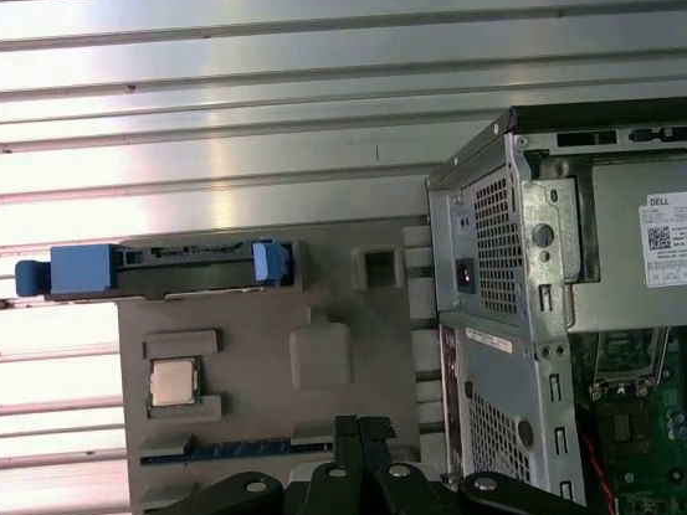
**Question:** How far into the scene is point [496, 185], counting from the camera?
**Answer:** 281 millimeters

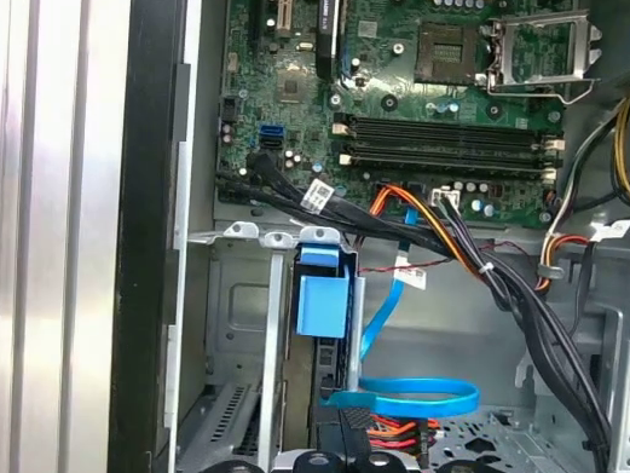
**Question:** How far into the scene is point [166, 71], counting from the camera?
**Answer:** 189 millimeters

